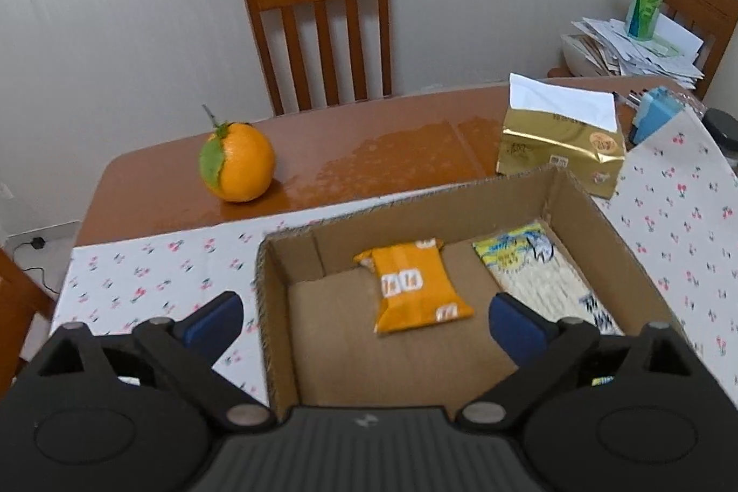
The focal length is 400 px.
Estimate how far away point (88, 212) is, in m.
0.417
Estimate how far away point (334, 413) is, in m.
0.060
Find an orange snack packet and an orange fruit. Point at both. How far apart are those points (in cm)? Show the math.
Orange snack packet: pixel (419, 295), depth ≈ 26.9 cm
Orange fruit: pixel (237, 159), depth ≈ 36.5 cm
Difference in the image plane ≈ 19.0 cm
Depth difference = 36.5 − 26.9 = 9.6 cm
Distance = √(difference in the image plane² + depth difference²) = √(19.0² + 9.6²) = 21.3 cm
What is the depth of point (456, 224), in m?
0.316
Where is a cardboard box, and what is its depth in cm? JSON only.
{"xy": [324, 353], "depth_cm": 27.1}
